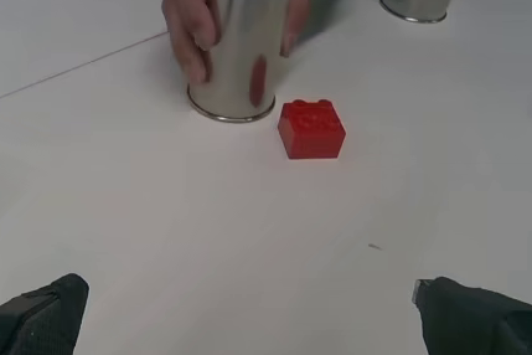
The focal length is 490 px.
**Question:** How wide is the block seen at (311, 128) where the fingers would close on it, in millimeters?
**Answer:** 40mm.

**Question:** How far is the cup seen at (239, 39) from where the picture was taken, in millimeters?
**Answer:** 291mm.

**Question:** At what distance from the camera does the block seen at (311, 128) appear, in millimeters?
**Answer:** 291mm.

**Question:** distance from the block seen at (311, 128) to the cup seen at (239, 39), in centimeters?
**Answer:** 6.9cm.

